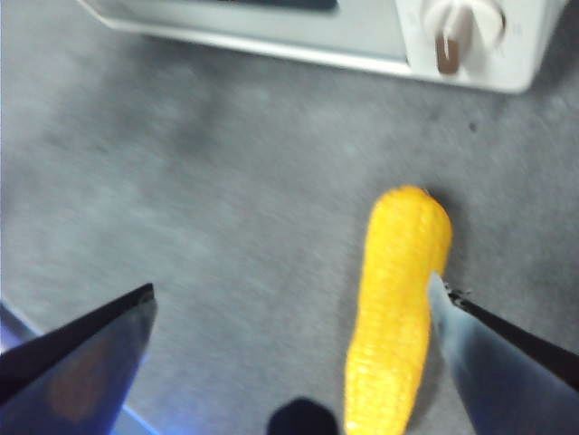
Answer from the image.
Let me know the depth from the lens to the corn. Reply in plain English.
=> I'd say 0.215 metres.
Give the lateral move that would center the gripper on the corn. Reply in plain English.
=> For the corn: 0.060 metres to the right.
